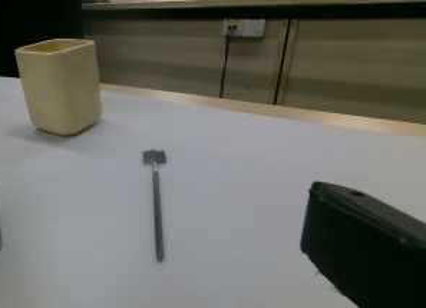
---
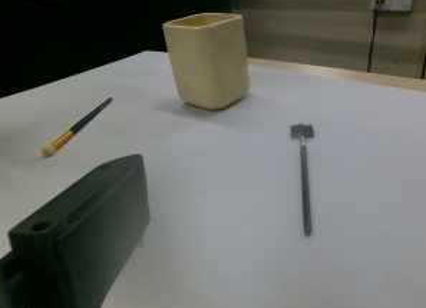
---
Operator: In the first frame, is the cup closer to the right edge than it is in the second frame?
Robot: no
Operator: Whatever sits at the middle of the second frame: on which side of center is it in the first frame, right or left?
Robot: left
